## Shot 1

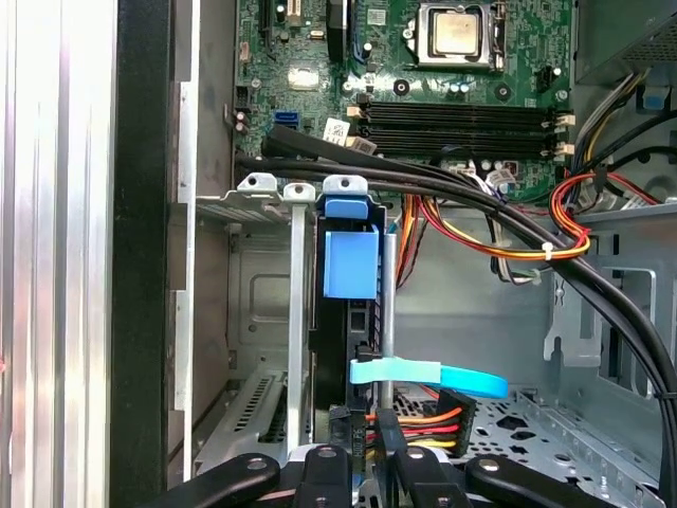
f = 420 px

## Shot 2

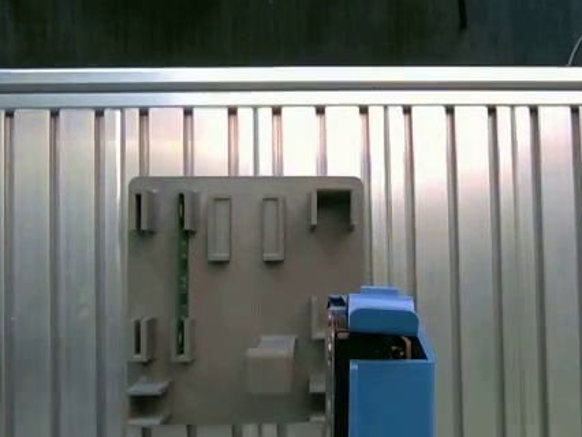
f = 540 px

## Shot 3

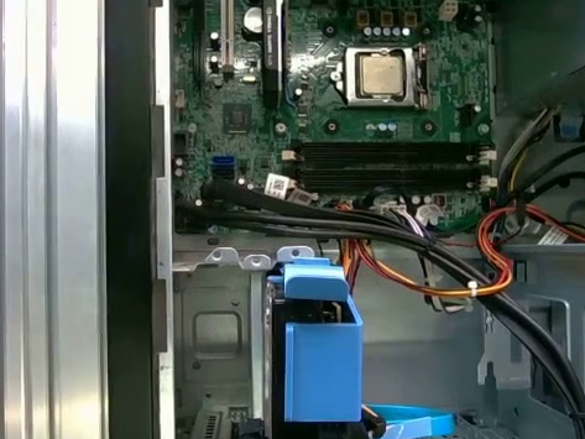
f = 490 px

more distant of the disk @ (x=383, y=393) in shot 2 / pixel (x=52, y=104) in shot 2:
pixel (x=52, y=104) in shot 2
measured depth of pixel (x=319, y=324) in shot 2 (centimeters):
46.2
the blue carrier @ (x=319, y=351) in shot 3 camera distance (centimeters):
11.9
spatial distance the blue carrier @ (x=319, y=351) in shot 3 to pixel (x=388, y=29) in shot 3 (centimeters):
32.0
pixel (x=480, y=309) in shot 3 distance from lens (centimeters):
34.1
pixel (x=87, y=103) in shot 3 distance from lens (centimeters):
37.6
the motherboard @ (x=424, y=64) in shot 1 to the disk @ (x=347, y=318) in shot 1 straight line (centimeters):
21.7
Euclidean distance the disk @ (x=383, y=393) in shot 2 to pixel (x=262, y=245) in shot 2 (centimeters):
36.2
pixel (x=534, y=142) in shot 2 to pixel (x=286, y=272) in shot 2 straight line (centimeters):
26.1
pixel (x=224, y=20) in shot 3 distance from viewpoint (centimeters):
36.4
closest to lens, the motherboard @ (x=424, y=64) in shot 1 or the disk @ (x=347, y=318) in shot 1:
disk
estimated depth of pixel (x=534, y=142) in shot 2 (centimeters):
49.2
